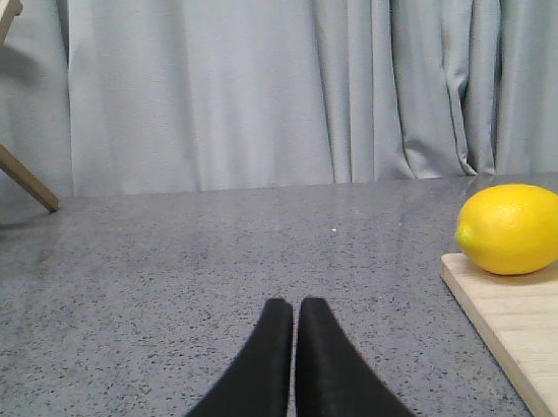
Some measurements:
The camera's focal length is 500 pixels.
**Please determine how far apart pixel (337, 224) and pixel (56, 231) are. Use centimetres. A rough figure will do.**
32 cm

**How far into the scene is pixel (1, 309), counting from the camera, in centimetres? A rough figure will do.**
41 cm

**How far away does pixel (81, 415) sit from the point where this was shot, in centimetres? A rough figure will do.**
28 cm

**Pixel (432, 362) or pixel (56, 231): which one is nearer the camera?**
Pixel (432, 362)

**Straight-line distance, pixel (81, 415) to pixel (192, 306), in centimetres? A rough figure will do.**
12 cm

